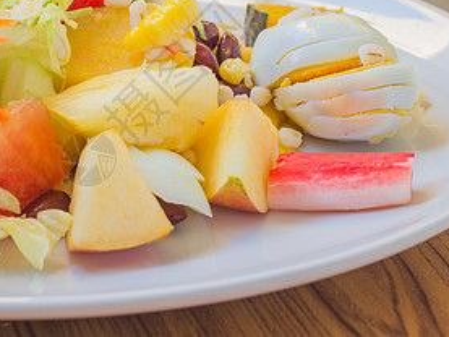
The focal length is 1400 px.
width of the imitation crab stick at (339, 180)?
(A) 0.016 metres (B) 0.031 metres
A
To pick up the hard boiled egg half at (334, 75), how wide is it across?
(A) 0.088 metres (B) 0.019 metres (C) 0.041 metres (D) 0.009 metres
C
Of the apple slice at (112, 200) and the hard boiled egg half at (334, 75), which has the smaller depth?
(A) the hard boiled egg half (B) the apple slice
B
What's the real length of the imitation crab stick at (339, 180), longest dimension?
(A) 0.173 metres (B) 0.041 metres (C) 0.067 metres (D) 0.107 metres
B
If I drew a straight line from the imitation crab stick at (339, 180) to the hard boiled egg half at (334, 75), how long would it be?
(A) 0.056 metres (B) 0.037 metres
A
